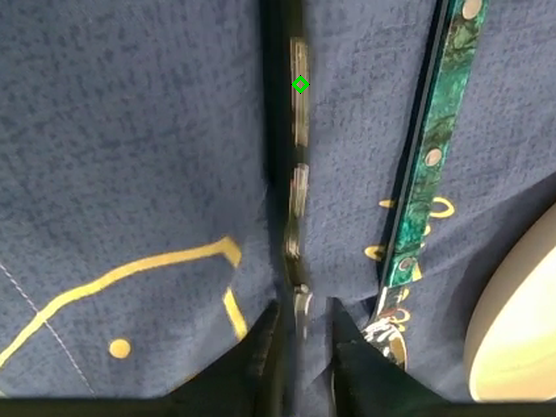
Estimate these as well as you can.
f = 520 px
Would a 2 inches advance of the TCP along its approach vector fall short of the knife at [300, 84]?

no

